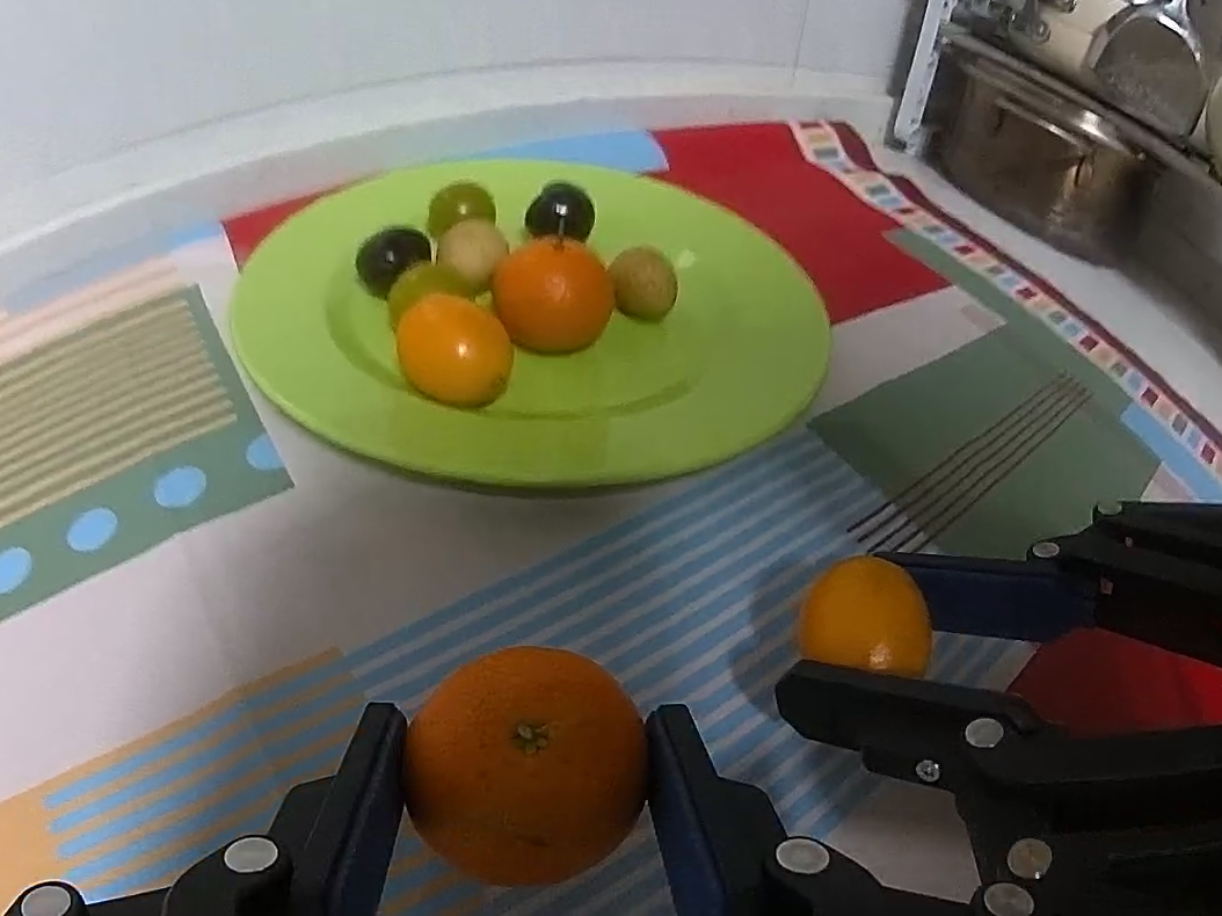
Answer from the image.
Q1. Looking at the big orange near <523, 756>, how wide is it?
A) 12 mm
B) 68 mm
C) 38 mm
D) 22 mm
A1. C)

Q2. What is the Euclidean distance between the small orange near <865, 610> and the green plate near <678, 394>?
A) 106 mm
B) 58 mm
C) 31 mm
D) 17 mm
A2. A)

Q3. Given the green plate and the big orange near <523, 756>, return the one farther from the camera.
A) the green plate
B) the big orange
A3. A)

